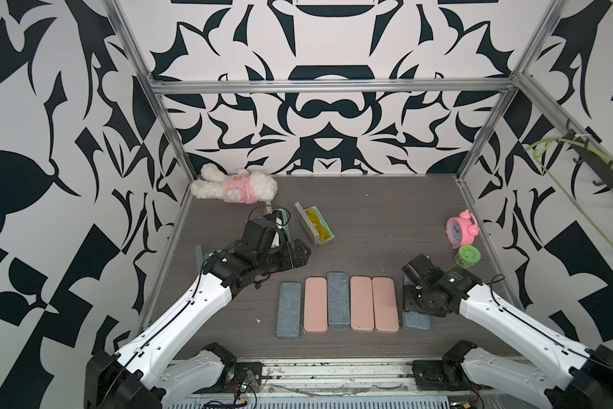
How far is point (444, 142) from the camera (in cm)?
114.8
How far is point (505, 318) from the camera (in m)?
0.492
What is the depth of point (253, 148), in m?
1.162
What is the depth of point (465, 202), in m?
1.175
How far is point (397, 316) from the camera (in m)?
0.832
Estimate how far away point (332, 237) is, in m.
1.019
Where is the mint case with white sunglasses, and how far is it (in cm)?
(338, 283), 88.8 cm
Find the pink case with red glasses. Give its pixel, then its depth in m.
(315, 288), 0.877 m
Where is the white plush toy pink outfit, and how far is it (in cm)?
(252, 187), 107.1 cm
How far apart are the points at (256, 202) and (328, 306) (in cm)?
48.8
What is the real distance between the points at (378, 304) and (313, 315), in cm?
19.8
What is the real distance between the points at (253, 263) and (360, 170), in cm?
80.1
